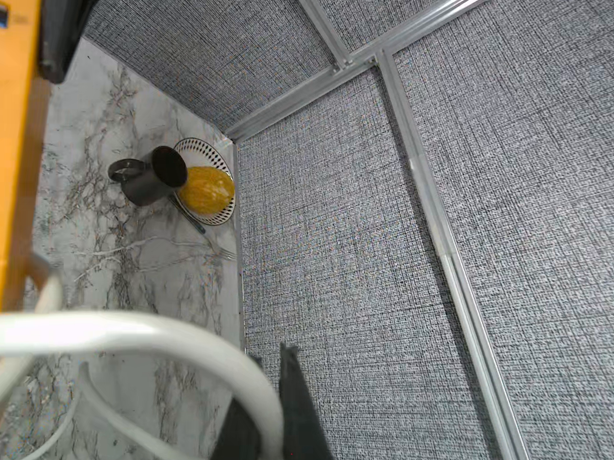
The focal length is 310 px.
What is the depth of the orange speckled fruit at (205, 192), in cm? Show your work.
Physical size ~ 10.5 cm
Endpoints: (197, 213), (216, 168)
Apparent size = sqrt((216 - 197)**2 + (213 - 168)**2) = 49 px
Distance from the camera = focal length * physical size / apparent size = 310 * 10.5 / 49 = 66.4 cm
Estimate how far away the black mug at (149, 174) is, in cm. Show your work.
Physical size ~ 12.2 cm
Endpoints: (121, 188), (182, 159)
Apparent size = sqrt((182 - 121)**2 + (188 - 159)**2) = 68 px
Distance from the camera = focal length * physical size / apparent size = 310 * 12.2 / 68 = 55.6 cm
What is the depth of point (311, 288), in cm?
71.0
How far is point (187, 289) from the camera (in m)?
0.635
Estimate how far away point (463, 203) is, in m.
0.570
